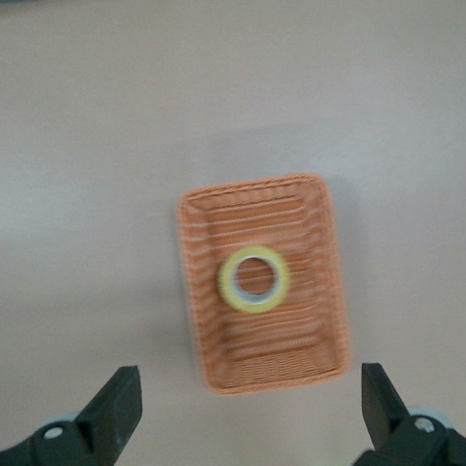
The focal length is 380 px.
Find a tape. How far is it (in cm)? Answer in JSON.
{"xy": [240, 300], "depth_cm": 62.1}
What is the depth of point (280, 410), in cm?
66.5
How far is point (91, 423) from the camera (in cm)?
11.3
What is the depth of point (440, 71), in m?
0.634
